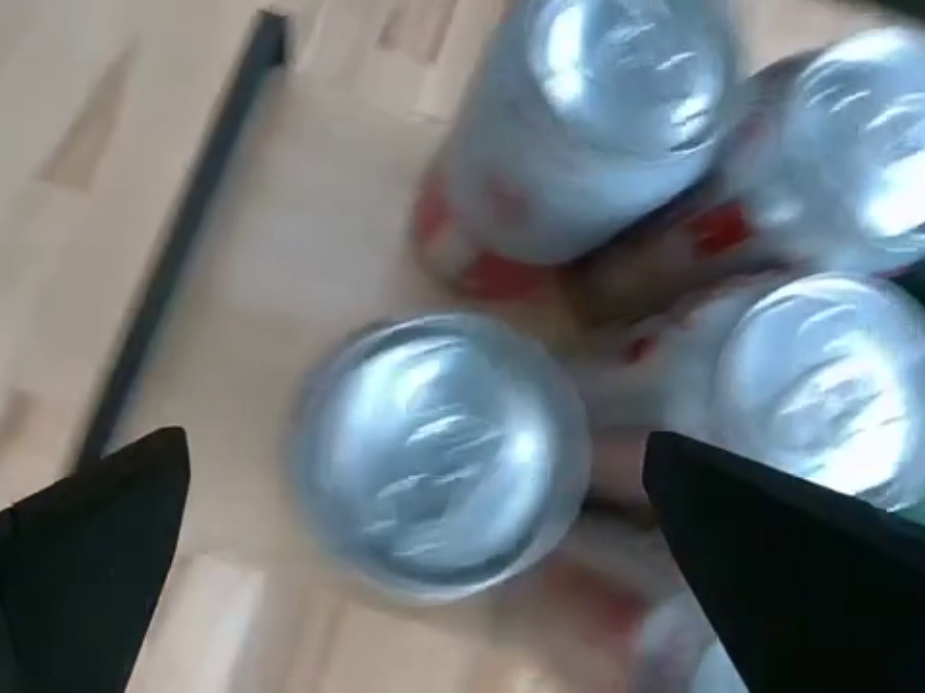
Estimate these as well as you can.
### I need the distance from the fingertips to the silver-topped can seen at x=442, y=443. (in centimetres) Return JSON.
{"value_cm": 1.7}

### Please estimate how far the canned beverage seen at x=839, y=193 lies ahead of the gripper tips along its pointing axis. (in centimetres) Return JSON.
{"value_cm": 5.4}

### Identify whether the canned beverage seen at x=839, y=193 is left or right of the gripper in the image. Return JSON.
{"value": "right"}

